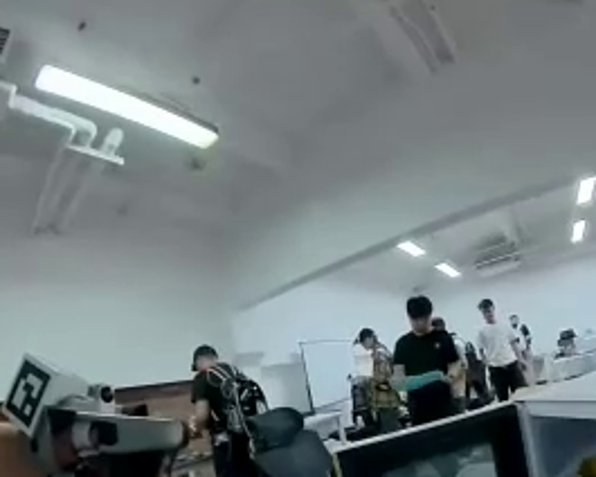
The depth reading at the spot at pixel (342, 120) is 322 cm.
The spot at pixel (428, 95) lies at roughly 271 cm from the camera.
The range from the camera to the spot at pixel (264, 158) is 329 cm.
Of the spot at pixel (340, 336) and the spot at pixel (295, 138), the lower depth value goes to the spot at pixel (295, 138).
